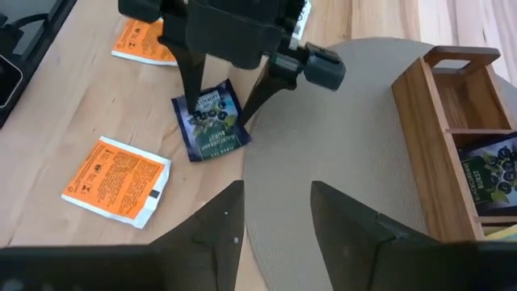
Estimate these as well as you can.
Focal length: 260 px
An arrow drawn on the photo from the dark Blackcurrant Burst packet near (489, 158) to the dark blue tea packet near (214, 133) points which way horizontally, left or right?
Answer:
Left
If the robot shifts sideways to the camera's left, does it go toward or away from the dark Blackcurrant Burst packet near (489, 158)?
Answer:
Away from
